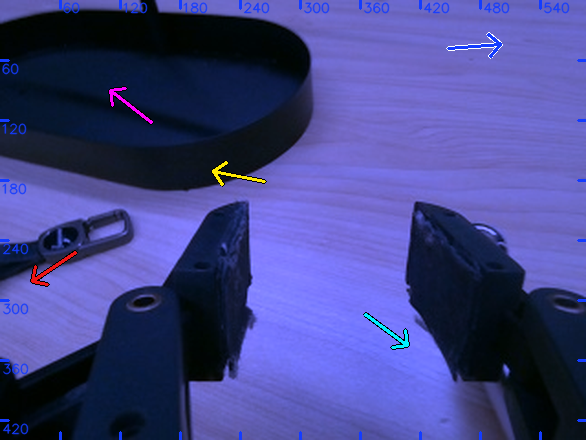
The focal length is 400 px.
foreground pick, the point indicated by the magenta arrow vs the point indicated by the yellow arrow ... The point indicated by the yellow arrow.
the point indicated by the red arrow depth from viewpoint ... 7.2in.
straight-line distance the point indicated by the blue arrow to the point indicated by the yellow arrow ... 9.6in.
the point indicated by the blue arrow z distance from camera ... 11.8in.
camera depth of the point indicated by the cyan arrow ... 5.8in.
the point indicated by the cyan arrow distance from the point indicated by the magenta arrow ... 10.6in.
